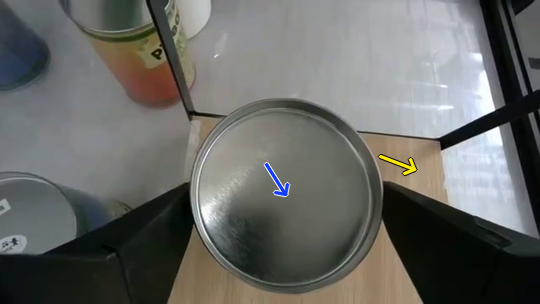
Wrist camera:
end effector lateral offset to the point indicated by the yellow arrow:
right: 102 mm
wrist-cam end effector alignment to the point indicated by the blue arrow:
left: 4 mm; up: 6 mm
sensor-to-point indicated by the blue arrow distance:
100 mm
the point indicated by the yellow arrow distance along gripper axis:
96 mm
